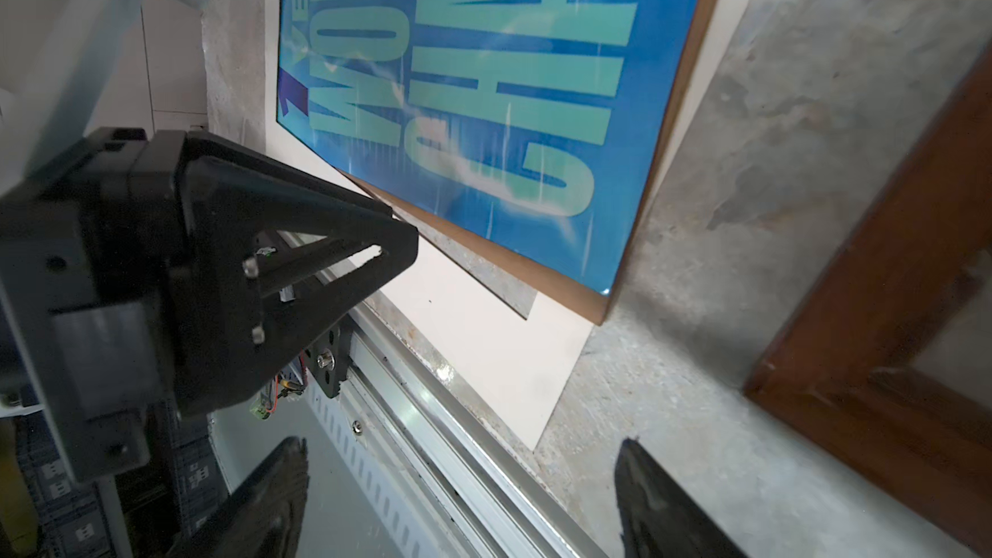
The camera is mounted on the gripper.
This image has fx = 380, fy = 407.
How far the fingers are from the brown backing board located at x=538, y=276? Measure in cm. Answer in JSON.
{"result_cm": 7.6}
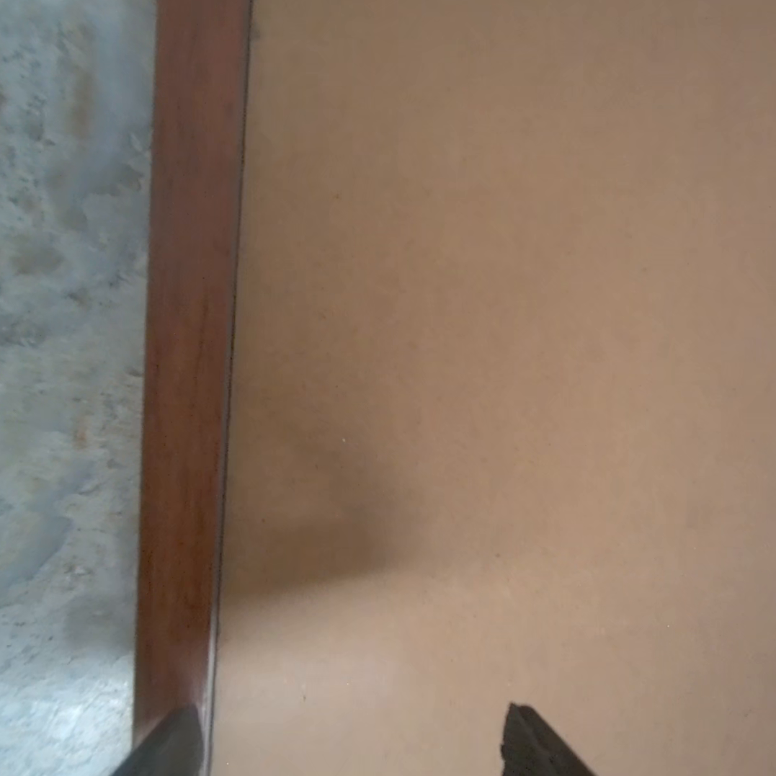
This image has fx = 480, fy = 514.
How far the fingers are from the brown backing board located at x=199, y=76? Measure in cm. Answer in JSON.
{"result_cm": 12.4}
